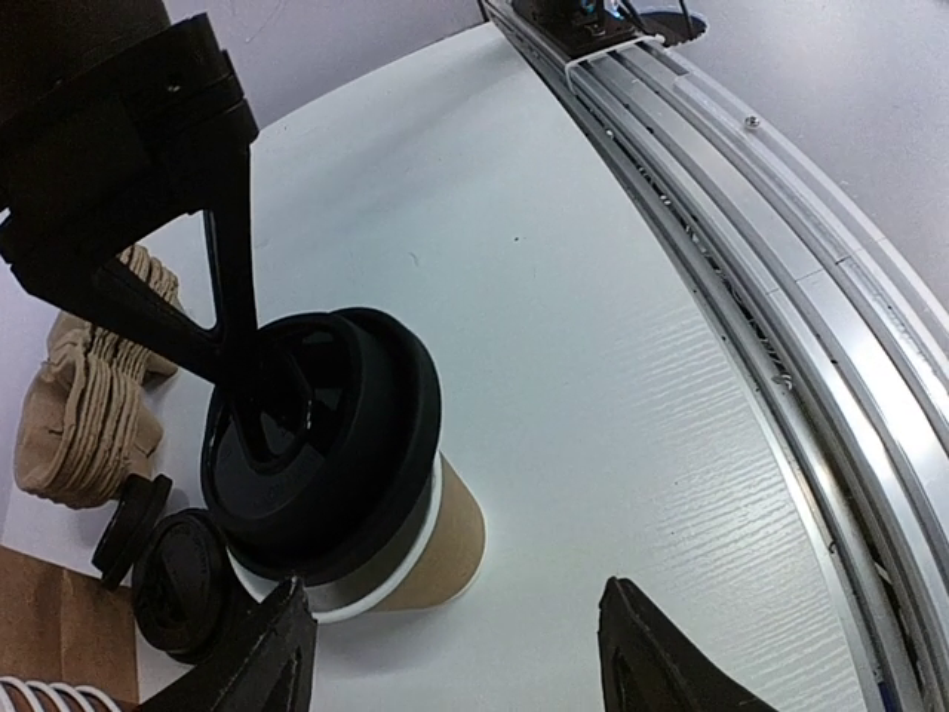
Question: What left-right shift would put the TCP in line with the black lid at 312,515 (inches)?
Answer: Left by 1.4 in.

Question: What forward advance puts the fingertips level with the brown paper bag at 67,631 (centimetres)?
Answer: 5.3 cm.

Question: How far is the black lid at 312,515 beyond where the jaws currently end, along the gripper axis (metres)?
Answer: 0.026 m.

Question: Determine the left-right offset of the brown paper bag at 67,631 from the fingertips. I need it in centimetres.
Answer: Left by 24.0 cm.

